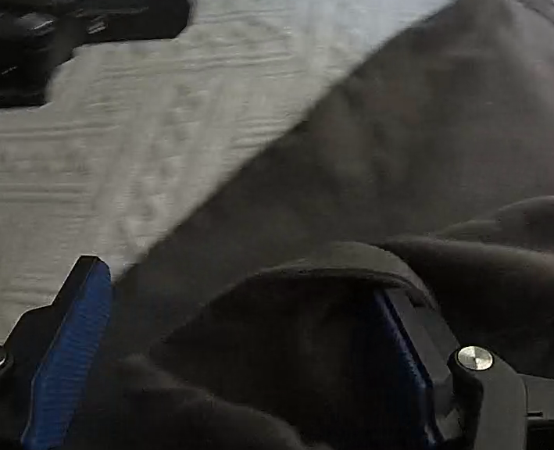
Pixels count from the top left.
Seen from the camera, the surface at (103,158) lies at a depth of 186 millimeters.
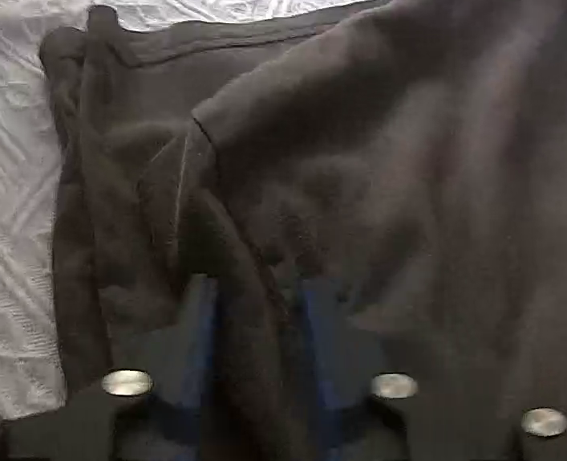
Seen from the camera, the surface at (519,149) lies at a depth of 156 millimeters.
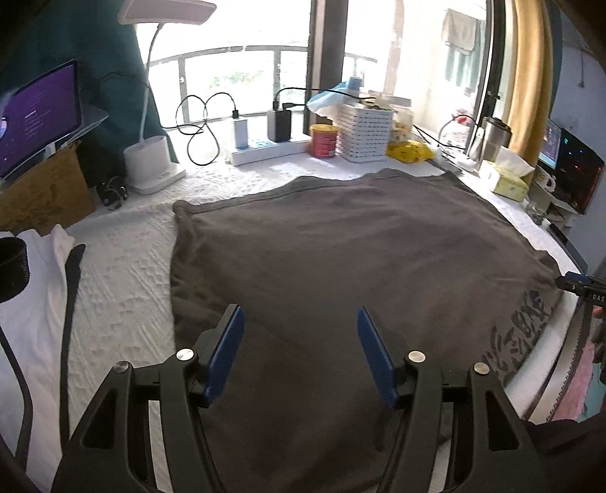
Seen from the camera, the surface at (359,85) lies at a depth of 367 millimeters.
